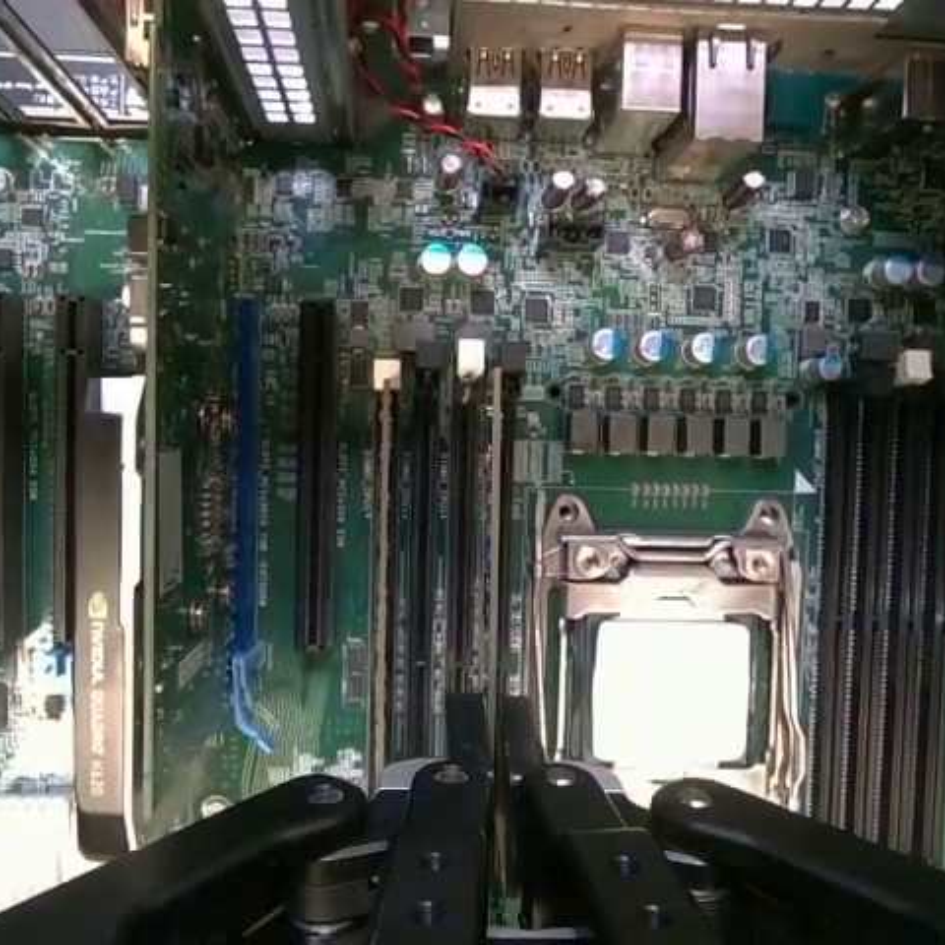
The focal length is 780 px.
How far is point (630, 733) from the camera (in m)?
0.206
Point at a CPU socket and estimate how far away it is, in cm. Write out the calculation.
Position in the image: (674, 684)
Edge pixels: (534, 648), (798, 653)
Apparent size = √((798 - 534)² + (653 - 648)²) = 264 px
Real size ≈ 7.3 cm
Distance = focal length · real size / apparent size = 780 · 7.3 / 264 = 21.6 cm
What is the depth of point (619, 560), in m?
0.207
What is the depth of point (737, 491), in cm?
21.2
